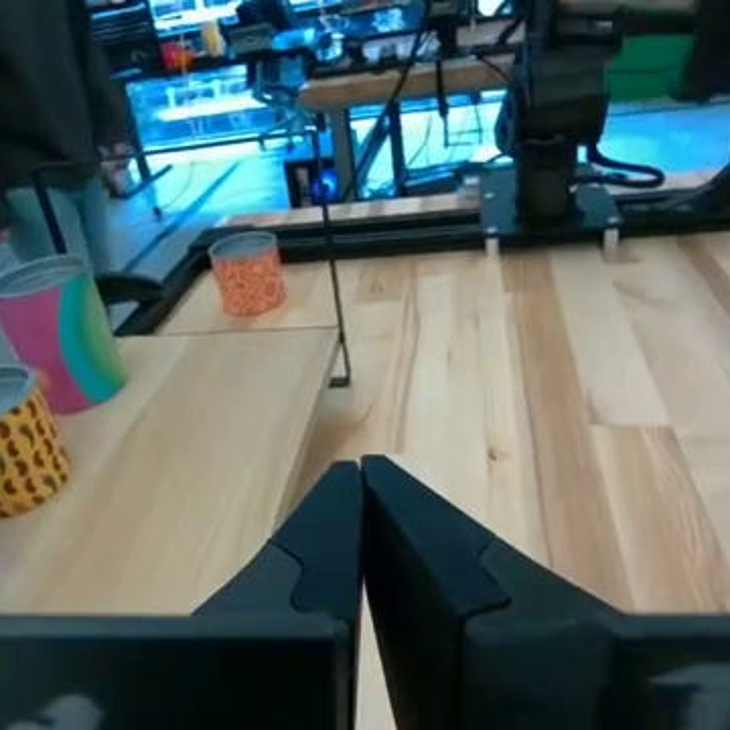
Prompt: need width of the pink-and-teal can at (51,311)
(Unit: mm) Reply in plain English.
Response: The real-world width of the pink-and-teal can at (51,311) is close to 58 mm.

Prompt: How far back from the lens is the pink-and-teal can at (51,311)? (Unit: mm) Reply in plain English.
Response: Seen from the camera, the pink-and-teal can at (51,311) lies at a depth of 384 mm.

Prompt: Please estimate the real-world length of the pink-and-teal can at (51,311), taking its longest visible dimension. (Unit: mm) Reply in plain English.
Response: The estimated length of the pink-and-teal can at (51,311) is 98 mm.

